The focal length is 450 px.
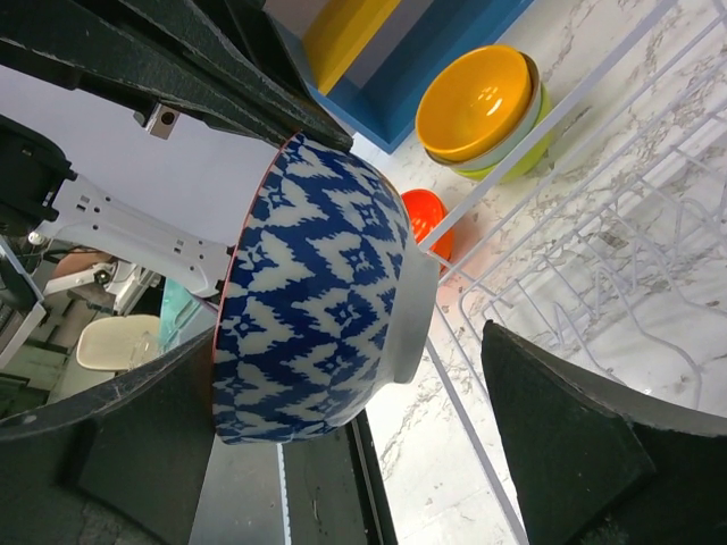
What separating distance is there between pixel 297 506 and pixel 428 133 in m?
0.436

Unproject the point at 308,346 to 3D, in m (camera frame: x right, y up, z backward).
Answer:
(-0.014, -0.019, -0.118)

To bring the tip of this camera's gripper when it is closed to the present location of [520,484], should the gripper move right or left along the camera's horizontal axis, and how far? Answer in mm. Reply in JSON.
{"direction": "right", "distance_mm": 43}

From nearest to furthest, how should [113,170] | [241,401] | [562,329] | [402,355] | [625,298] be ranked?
[241,401], [402,355], [625,298], [562,329], [113,170]

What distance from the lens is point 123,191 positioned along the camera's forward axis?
811 mm

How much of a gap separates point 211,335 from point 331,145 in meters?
0.071

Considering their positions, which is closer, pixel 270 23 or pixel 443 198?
pixel 270 23

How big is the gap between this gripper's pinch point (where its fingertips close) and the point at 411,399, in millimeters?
320

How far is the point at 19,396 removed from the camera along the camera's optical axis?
4837 mm

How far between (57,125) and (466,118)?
66.0 centimetres

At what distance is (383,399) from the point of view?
1.563ft

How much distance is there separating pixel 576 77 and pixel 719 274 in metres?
0.249

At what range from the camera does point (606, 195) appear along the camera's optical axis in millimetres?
372

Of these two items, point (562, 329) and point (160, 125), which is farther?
point (562, 329)

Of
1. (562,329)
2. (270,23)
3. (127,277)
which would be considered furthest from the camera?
(127,277)

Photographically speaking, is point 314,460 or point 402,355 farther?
point 314,460

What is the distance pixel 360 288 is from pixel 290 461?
1.617 feet

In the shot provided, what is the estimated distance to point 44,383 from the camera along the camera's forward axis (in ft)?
16.555

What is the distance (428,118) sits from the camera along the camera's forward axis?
43.8cm

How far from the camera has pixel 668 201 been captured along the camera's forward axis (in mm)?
326

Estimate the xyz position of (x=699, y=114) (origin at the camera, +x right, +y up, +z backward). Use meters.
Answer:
(0.261, 0.123, -0.340)

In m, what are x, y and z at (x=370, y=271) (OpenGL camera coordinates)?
(0.003, 0.000, -0.124)

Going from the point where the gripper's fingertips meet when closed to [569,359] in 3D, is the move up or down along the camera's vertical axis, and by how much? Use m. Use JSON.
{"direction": "down", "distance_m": 0.046}

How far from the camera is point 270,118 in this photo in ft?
0.471

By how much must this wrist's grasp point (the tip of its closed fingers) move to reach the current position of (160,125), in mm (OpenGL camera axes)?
(-86, 86, -44)

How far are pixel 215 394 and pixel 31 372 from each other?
20.485ft

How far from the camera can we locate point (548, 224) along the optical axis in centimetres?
40.4
